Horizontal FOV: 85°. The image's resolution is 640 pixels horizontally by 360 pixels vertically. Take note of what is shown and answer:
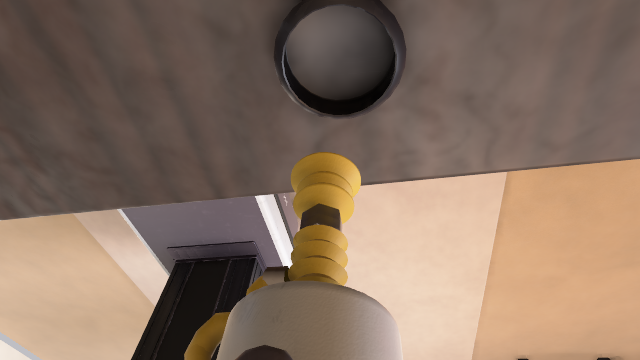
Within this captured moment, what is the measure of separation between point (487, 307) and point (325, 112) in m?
1.85

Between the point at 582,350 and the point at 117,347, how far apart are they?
282.3cm

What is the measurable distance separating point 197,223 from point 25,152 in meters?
0.84

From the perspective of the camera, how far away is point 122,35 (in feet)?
0.73

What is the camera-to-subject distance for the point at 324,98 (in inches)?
9.33

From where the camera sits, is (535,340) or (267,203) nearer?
(267,203)

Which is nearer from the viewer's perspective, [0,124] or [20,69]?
[20,69]

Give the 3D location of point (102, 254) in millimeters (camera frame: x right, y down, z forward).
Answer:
(-1031, 353, 1667)

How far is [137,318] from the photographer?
6.724 ft

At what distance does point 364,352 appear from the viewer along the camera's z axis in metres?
0.06

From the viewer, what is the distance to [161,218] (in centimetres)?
109.8

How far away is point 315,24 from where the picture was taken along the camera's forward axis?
0.681 ft

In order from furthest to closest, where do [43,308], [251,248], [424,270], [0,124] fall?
1. [43,308]
2. [424,270]
3. [251,248]
4. [0,124]

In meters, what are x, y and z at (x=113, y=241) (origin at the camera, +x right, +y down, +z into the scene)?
(-0.921, 0.274, 1.568)

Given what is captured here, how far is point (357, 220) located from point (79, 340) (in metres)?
2.14

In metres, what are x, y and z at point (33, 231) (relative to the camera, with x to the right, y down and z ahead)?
(-1.294, 0.233, 1.588)

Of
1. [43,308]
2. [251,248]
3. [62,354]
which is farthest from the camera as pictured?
[62,354]

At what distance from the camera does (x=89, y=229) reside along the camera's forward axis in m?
1.52

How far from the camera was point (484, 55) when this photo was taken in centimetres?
21.6

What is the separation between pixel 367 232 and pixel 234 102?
4.027ft

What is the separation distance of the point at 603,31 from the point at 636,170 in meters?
1.31

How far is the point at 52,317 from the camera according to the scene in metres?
2.11

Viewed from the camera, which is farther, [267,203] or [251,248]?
[251,248]
